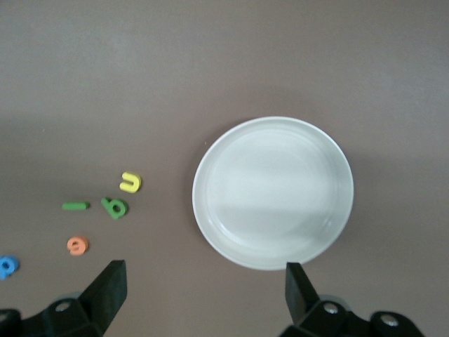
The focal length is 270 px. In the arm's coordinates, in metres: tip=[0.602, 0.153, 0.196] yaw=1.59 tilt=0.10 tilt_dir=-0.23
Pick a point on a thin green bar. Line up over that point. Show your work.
Thin green bar: at (74, 205)
Spot straight below the gripper: (219, 184)
Error right in the picture ≈ -0.195 m
Error up in the picture ≈ -0.026 m
Picture right, in the arm's axes = (cos(yaw), sin(yaw)) = (cos(1.59), sin(1.59)) = (-0.019, 1.000)
Picture up, in the arm's axes = (-sin(yaw), cos(yaw)) = (-1.000, -0.019)
Move = error right × picture right + error up × picture up = -0.195 × (-0.019, 1.000) + (-0.026) × (-1.000, -0.019) = (0.030, -0.195) m
Target = tip + move = (0.602, 0.153) + (0.030, -0.195) = (0.632, -0.042) m
Length of the move = √(0.030² + (-0.195)²) = 0.197 m
Lined up before moving (within 0.02 m)? 0.197 ≥ 0.02, so no
